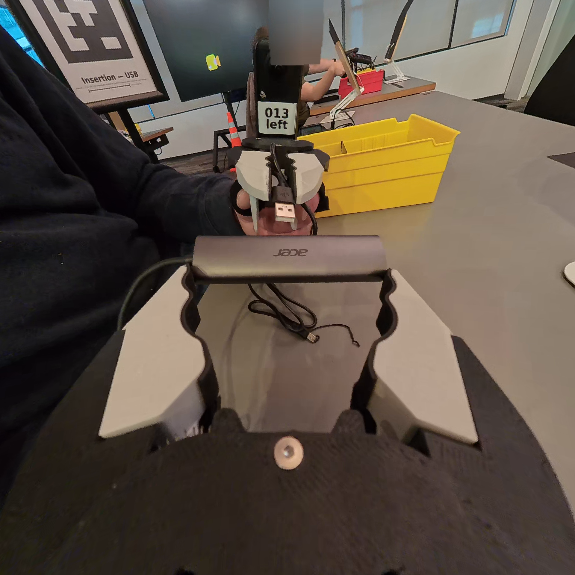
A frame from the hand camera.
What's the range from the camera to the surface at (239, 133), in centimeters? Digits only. 368.4
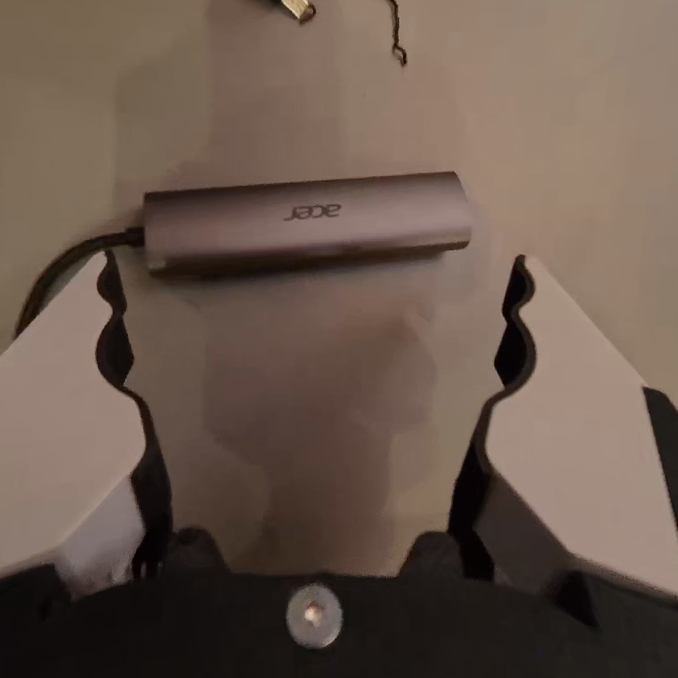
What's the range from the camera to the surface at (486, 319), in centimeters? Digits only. 18.4
